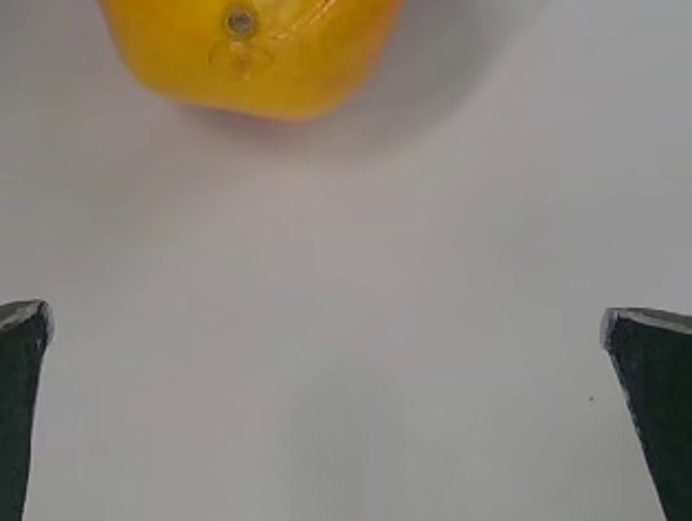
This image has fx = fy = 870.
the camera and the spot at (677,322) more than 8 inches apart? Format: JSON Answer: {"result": false}
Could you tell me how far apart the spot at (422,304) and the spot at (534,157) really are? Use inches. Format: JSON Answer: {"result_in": 1.9}
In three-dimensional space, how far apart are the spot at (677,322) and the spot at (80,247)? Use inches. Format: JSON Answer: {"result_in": 5.1}
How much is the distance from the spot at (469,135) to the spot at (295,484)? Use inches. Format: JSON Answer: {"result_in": 3.7}
